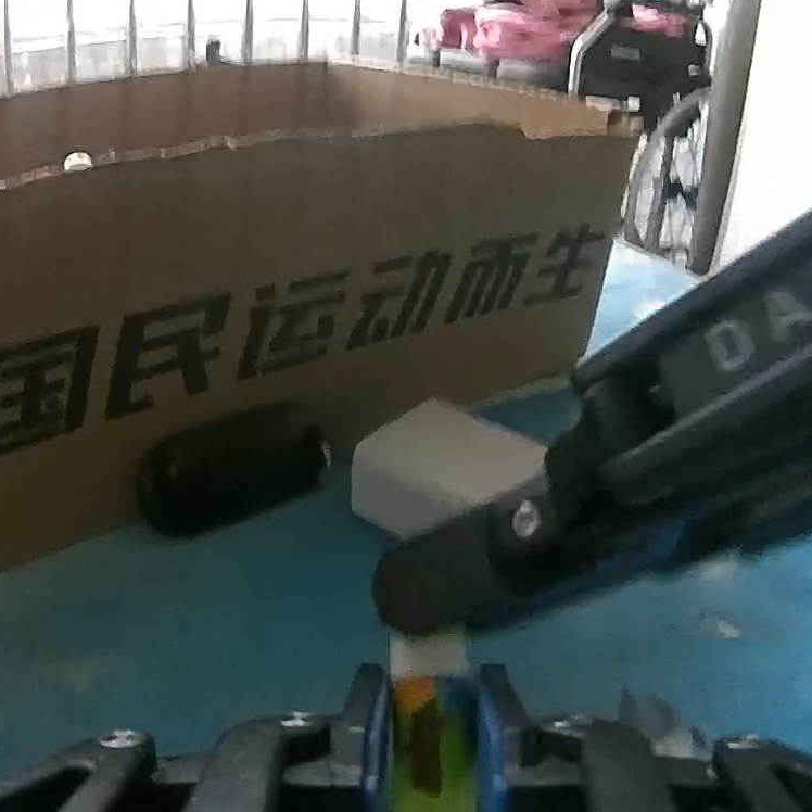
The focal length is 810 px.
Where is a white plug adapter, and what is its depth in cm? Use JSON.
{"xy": [444, 474], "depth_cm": 23.0}
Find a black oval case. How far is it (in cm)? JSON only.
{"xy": [236, 478], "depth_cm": 23.7}
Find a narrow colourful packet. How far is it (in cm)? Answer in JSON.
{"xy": [435, 796], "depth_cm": 14.0}
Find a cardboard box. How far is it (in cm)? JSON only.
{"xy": [162, 263], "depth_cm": 20.0}
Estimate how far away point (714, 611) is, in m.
0.230
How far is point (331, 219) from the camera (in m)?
0.226
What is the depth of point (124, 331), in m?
0.204
